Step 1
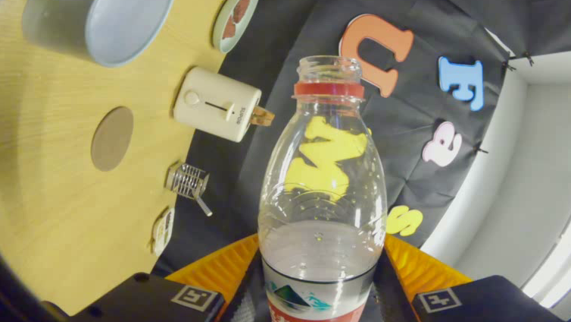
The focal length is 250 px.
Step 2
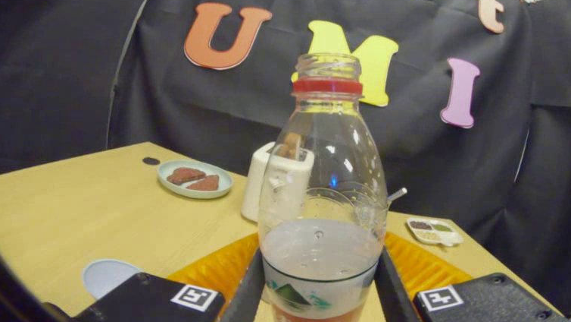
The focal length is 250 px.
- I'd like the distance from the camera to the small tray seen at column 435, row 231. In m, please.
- Relative to the camera, the small tray seen at column 435, row 231 sits at a depth of 0.577 m.
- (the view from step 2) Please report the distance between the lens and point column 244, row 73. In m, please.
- The camera's distance to point column 244, row 73 comes out to 0.810 m.
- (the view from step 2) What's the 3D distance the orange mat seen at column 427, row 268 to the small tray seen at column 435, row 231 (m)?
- The straight-line distance between the orange mat seen at column 427, row 268 and the small tray seen at column 435, row 231 is 0.622 m.
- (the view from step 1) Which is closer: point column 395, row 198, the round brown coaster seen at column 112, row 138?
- Depth-wise, of point column 395, row 198 and the round brown coaster seen at column 112, row 138, the nearer is the round brown coaster seen at column 112, row 138.
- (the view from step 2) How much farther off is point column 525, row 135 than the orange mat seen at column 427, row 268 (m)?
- Point column 525, row 135 sits deeper in the scene than the orange mat seen at column 427, row 268, by 0.623 m.
